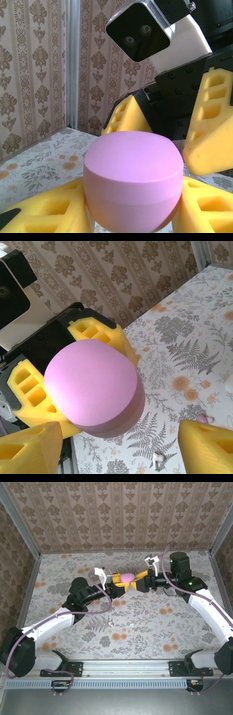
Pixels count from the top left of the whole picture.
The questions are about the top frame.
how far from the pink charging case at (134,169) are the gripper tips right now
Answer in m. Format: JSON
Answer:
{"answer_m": 0.034}
